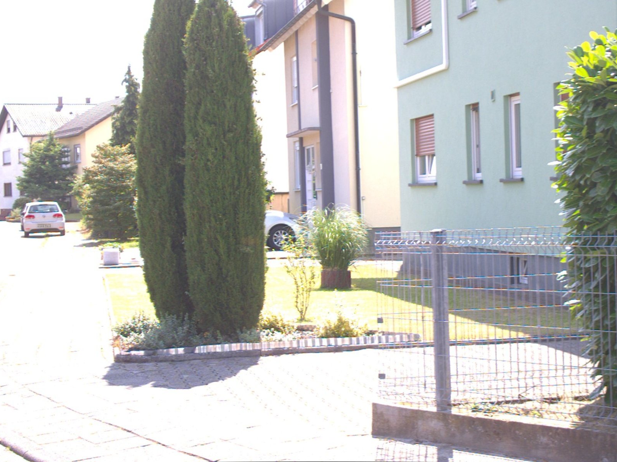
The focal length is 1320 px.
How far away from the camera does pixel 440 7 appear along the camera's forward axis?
2436 centimetres

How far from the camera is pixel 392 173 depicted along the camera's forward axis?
33409 millimetres

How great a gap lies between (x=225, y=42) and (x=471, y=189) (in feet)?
34.6

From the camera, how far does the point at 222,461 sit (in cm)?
790

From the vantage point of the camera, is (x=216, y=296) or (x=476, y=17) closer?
(x=216, y=296)

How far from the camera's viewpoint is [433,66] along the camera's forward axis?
24.6 m

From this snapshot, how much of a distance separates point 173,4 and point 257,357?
361 centimetres

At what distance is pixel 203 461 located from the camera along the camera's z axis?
790 centimetres

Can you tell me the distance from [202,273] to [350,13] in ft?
74.4

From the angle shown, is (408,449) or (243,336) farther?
(243,336)

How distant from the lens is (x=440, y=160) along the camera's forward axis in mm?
24753

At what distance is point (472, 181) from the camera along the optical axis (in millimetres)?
22193

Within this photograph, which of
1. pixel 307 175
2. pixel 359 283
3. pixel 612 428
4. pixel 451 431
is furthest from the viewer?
pixel 307 175

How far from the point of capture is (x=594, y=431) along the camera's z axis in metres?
7.46

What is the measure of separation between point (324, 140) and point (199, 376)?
88.5 feet

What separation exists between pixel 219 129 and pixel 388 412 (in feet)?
15.8

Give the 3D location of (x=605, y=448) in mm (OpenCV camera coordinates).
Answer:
(1570, 1143, 6978)

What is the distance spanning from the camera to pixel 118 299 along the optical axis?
20042mm

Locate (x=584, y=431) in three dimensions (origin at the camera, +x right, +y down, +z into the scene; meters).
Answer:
(1.55, 1.12, 7.42)

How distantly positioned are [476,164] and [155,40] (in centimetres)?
996

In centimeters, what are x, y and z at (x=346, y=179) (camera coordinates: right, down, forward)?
(102, -136, 3546)

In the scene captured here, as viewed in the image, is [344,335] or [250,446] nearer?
[250,446]

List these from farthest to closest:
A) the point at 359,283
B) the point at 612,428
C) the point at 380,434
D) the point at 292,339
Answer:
the point at 359,283 → the point at 292,339 → the point at 380,434 → the point at 612,428
